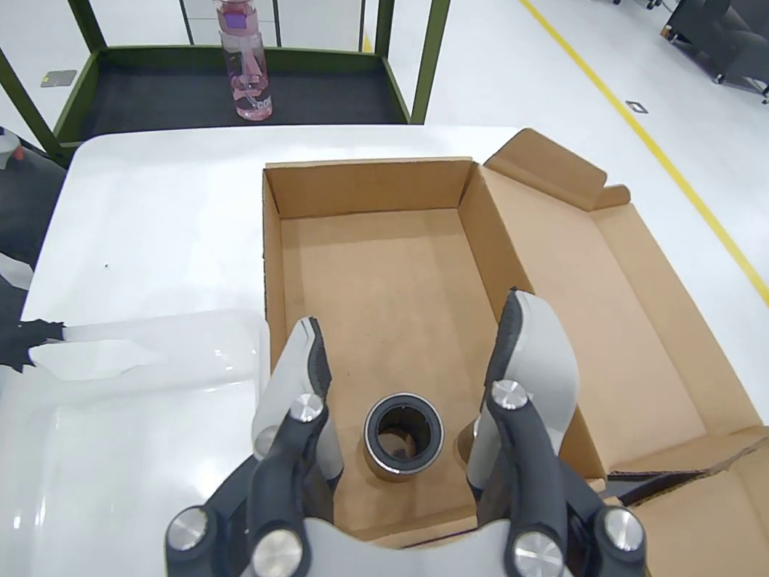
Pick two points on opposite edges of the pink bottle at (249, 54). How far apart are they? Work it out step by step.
True size ~ 7.6 cm
Opposite edges: (225, 59), (265, 52)
Apparent size = sqrt((265 - 225)**2 + (59 - 52)**2) = 41 px
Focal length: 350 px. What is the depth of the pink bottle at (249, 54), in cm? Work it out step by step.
Depth = focal length * true size / apparent size = 350 * 7.6 / 41 = 64.9 cm
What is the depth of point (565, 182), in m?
0.42
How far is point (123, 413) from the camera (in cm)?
26.9
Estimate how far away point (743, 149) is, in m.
2.01
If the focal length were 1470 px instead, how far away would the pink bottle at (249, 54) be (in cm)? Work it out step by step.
Depth = focal length * true size / apparent size = 1470 * 7.6 / 41 = 272.5 cm
